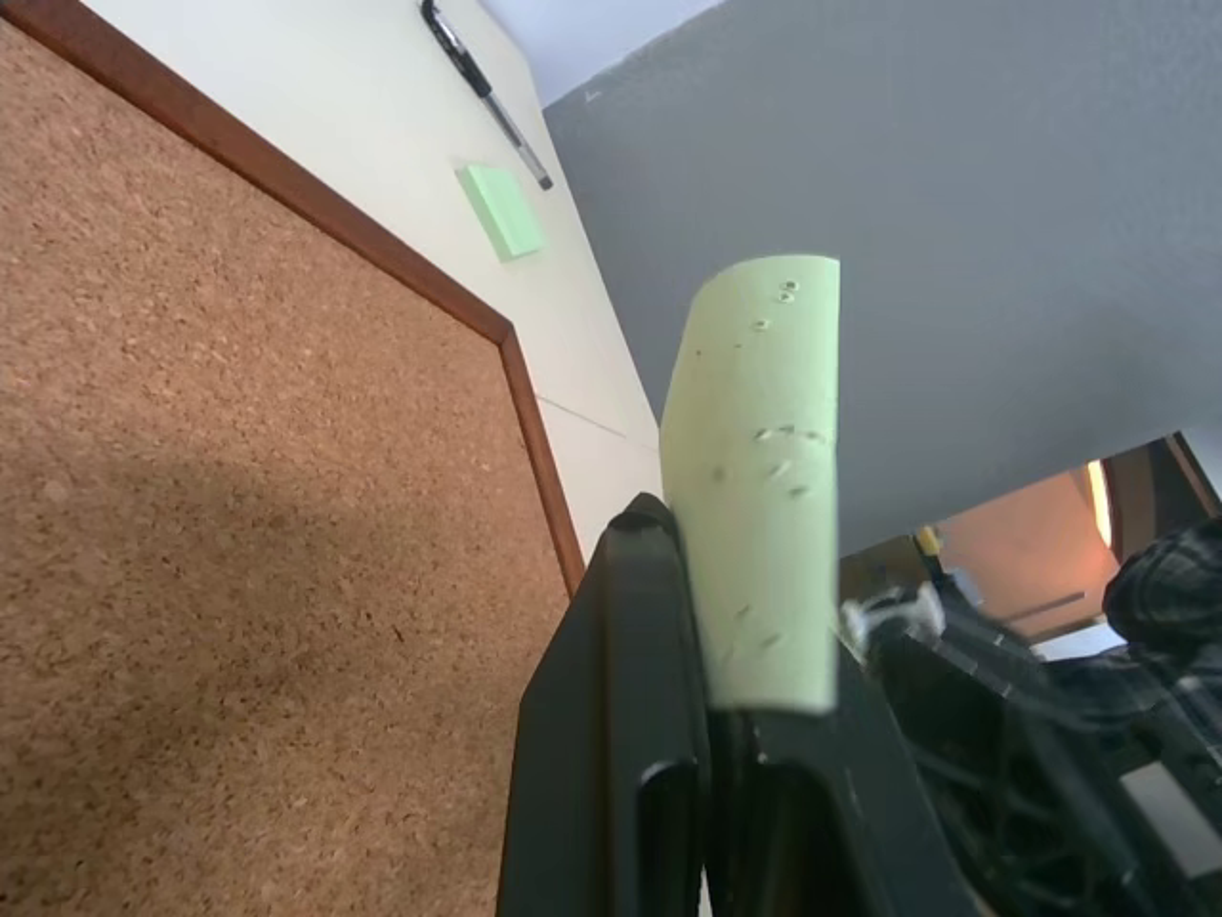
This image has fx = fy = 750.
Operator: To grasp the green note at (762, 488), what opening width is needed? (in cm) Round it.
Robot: 2
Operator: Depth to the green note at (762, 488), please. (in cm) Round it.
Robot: 7
